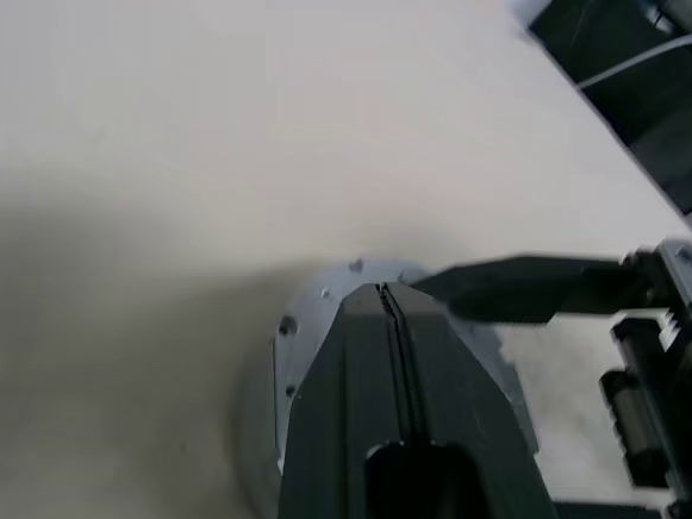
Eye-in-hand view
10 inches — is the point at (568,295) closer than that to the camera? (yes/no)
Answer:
yes
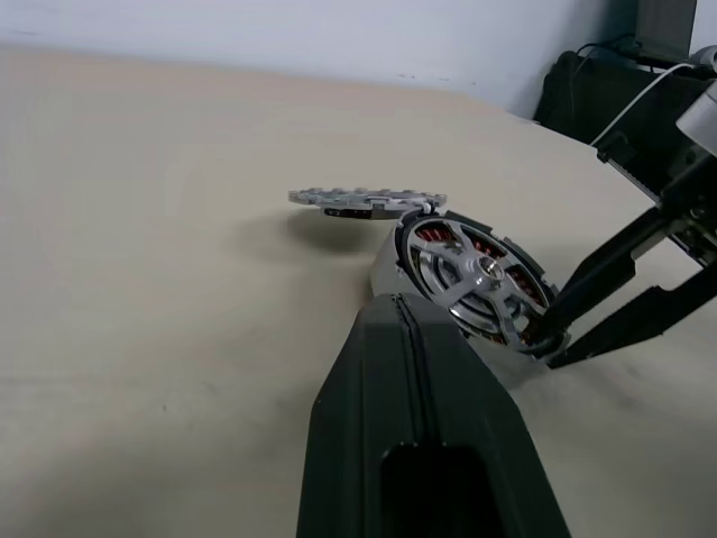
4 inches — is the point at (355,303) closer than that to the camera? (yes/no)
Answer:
no
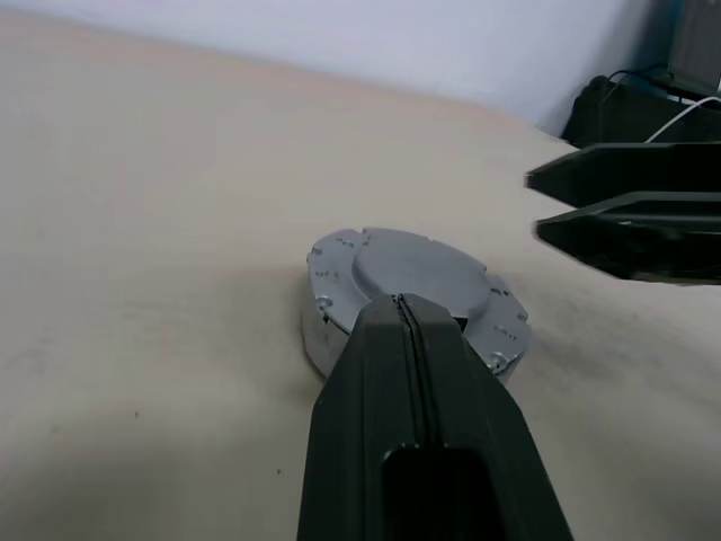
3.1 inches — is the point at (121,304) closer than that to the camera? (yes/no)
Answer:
no
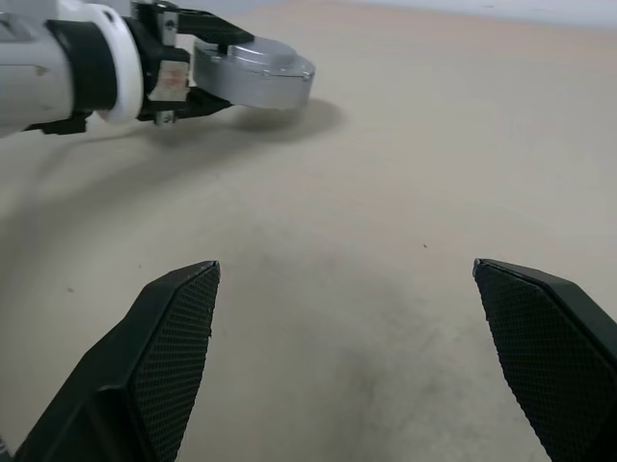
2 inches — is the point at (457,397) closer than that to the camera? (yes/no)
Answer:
no
